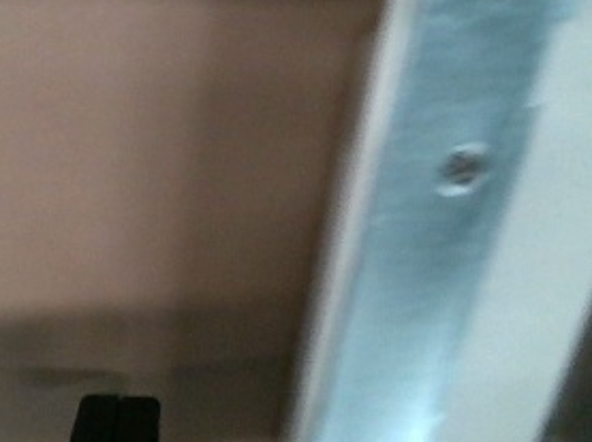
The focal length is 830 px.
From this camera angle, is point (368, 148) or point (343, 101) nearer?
point (368, 148)

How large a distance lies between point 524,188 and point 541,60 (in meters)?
0.019

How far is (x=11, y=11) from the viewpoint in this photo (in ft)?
0.381

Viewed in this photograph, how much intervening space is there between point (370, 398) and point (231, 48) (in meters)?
0.057

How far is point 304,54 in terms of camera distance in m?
0.133

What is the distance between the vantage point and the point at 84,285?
0.144m

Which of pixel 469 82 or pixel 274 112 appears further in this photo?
pixel 274 112

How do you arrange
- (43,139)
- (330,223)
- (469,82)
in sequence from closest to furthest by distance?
(469,82), (43,139), (330,223)

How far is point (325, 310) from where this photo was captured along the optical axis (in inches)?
4.84

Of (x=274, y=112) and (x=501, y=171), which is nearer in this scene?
(x=501, y=171)

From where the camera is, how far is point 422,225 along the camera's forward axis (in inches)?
4.48

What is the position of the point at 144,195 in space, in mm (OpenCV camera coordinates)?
(-26, -4, 138)

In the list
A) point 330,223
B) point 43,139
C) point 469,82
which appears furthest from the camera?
point 330,223

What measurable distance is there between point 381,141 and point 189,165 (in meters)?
0.042

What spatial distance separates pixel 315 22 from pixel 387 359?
0.173 feet

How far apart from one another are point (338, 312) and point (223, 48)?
4.5cm

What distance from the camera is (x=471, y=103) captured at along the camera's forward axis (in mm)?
106

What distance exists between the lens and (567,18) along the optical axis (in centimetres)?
10.3

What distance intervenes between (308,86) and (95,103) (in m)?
0.035

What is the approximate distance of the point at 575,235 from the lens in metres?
0.122

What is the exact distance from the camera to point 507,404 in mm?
137

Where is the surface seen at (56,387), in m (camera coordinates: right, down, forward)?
(-0.045, 0.031, 0.154)

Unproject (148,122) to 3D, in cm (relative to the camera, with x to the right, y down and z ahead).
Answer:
(-2.4, -1.6, 13.2)
